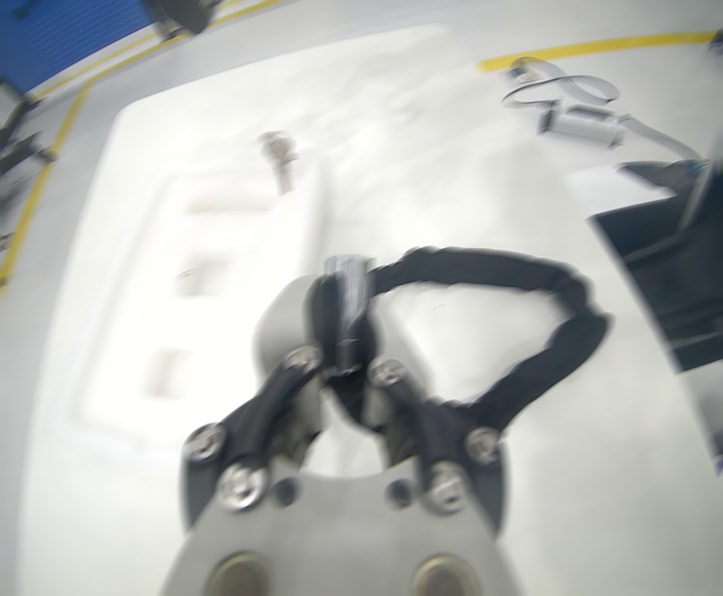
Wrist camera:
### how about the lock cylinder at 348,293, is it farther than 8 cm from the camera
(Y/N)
Y

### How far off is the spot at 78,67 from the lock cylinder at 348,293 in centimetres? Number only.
376.8

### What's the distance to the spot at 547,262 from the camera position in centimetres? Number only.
22.9

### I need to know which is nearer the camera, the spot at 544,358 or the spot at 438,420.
spot at 438,420

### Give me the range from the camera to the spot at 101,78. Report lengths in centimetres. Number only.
208.8

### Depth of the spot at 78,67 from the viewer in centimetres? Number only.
210.2

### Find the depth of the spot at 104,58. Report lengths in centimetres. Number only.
211.2

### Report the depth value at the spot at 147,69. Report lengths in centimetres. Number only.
193.1

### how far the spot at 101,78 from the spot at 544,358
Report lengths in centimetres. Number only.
355.0

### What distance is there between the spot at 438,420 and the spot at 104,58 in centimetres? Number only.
370.2

